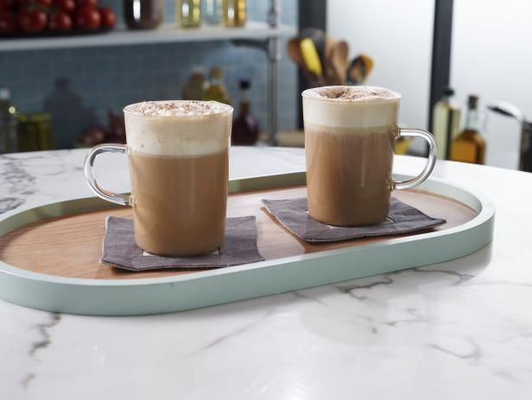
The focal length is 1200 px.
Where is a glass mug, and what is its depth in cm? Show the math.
Pixel: (174, 174)
Endpoints: (171, 101), (176, 255)
Span in the image = sqrt((176 - 171)**2 + (255 - 101)**2) = 154 px
Physical span ~ 12.0 cm
Distance from the camera = focal length * physical span / span in the image = 1200 * 12.0 / 154 = 93.5 cm
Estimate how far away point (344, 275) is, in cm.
93.8
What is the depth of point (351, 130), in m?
0.978
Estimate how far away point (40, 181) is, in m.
1.164
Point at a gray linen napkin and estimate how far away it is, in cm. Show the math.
Pixel: (337, 233)
Endpoints: (269, 212), (444, 223)
Span in the image = sqrt((444 - 269)**2 + (223 - 212)**2) = 175 px
Physical span ~ 14.5 cm
Distance from the camera = focal length * physical span / span in the image = 1200 * 14.5 / 175 = 99.4 cm
